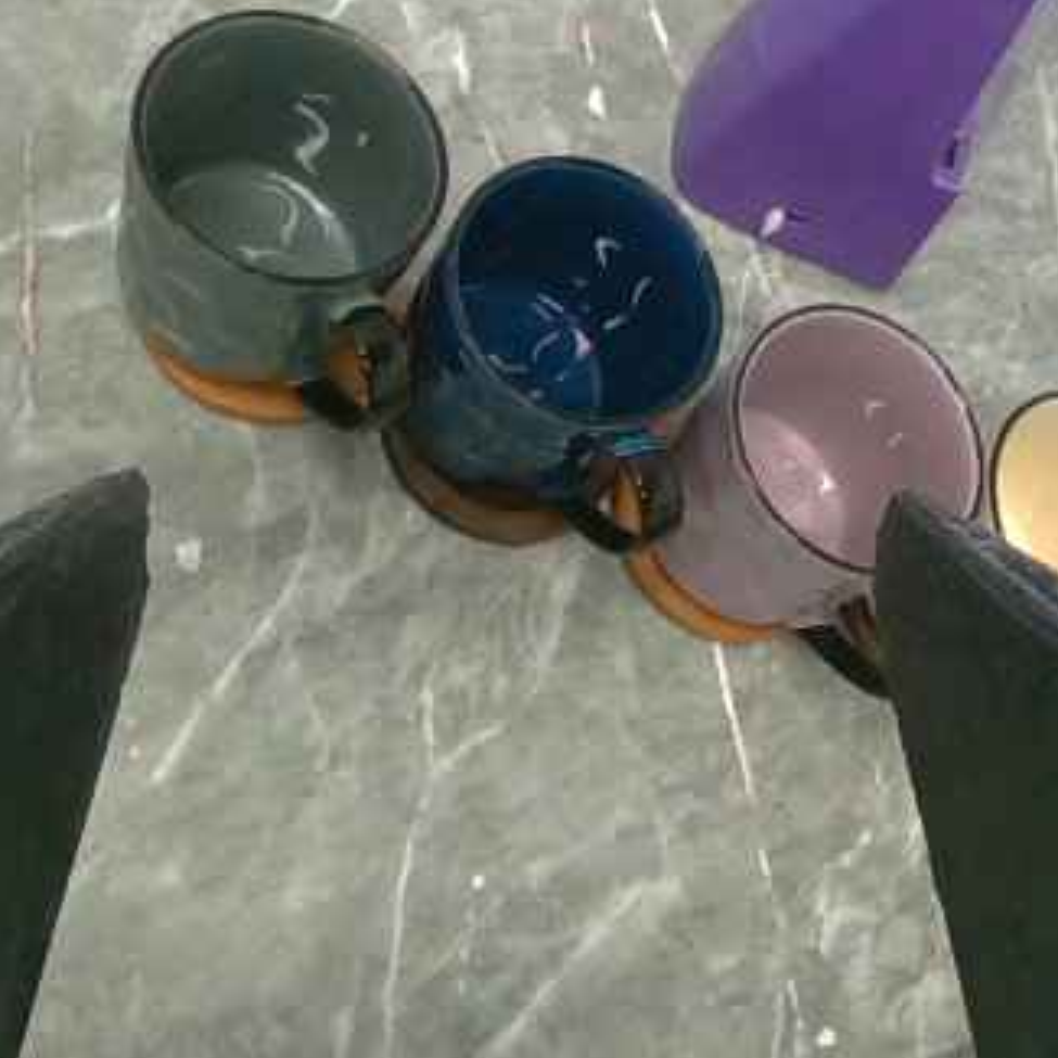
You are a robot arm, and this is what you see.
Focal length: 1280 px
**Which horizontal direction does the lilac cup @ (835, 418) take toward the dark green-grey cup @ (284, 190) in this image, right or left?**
left

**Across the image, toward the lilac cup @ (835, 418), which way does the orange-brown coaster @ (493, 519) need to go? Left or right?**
right

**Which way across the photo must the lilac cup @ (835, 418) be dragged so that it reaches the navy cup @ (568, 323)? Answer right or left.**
left

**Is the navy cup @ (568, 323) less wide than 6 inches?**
yes

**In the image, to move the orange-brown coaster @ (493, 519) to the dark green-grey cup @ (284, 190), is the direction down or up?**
up

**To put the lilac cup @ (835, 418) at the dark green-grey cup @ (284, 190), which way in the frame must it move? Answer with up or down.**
up

